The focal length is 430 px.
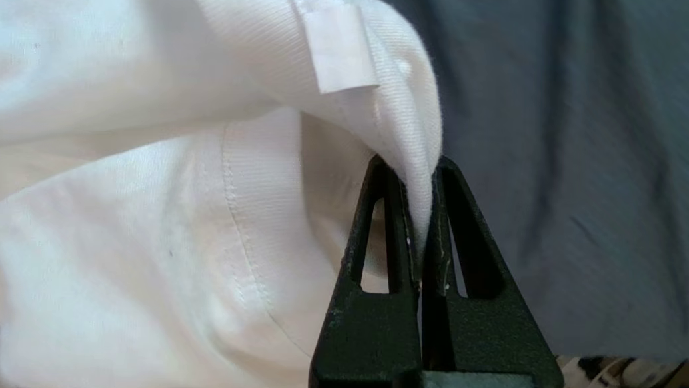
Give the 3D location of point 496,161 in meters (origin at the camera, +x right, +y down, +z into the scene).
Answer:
(0.097, -0.021, 0.265)

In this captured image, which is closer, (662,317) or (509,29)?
(509,29)

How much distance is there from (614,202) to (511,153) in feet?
0.292

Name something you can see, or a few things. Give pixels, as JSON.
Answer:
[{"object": "cloth", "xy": [146, 190]}]

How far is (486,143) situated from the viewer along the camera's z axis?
26.1 cm

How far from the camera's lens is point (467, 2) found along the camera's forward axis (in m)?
0.241

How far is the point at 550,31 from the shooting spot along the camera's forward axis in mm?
247

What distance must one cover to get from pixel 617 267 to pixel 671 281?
5.3 centimetres

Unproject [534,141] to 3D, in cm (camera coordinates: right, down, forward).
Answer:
(12.2, -3.4, 26.3)

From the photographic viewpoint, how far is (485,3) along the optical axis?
0.793 feet

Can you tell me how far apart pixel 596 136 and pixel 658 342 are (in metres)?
0.202

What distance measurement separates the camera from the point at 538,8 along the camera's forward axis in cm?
24.3

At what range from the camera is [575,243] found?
0.289m

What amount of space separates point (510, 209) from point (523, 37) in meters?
0.109

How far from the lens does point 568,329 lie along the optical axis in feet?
1.046

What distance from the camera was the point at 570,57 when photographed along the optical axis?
0.825 ft
